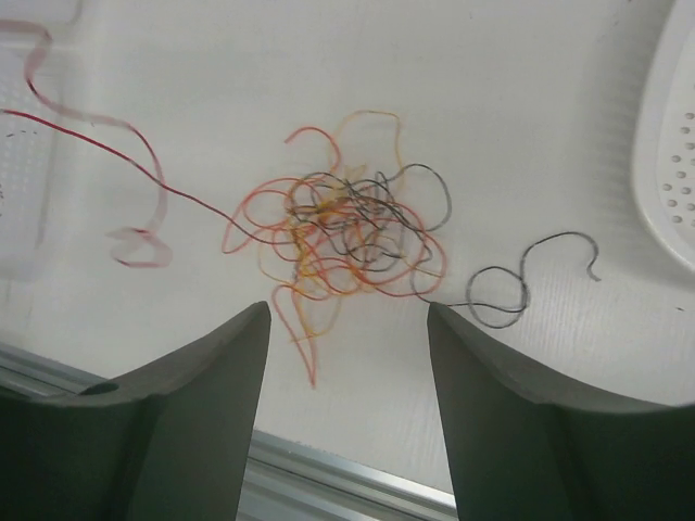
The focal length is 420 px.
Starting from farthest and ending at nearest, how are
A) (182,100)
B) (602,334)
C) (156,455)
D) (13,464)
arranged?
1. (182,100)
2. (602,334)
3. (156,455)
4. (13,464)

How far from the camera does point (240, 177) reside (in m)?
0.420

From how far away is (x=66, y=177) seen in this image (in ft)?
1.582

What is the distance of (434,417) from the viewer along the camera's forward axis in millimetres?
352

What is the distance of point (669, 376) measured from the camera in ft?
1.015

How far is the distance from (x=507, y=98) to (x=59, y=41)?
51.1cm

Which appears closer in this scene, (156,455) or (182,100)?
(156,455)

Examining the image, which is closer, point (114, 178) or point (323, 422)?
point (323, 422)

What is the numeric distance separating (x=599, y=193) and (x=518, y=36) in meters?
0.149

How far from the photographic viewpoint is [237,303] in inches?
16.16

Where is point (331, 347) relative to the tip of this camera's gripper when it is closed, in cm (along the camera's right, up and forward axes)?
(-1.5, -6.2, 23.2)

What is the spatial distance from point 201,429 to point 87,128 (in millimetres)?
511

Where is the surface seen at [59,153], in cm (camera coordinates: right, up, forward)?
(-33.7, 12.2, 48.7)

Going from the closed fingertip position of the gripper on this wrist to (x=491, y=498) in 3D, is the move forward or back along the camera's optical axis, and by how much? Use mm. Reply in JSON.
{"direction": "back", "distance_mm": 65}

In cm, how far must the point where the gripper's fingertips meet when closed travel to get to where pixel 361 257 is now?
23.0

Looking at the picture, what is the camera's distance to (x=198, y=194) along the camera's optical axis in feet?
1.418

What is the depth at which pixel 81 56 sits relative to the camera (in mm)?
487

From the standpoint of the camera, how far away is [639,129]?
31.0cm

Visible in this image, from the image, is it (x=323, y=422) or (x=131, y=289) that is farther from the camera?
(x=131, y=289)

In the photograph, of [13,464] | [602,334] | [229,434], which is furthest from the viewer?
[602,334]

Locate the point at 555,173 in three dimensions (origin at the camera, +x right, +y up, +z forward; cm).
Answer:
(16.5, 6.9, 33.9)

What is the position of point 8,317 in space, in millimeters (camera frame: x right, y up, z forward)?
(-404, -70, 494)

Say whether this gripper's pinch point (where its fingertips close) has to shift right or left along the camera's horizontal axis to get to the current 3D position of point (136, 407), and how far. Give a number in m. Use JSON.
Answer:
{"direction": "left", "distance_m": 0.029}

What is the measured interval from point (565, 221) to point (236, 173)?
0.302 m

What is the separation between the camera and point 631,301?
31.8cm

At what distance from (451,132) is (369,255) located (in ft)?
0.415

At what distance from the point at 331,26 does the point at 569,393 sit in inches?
16.38
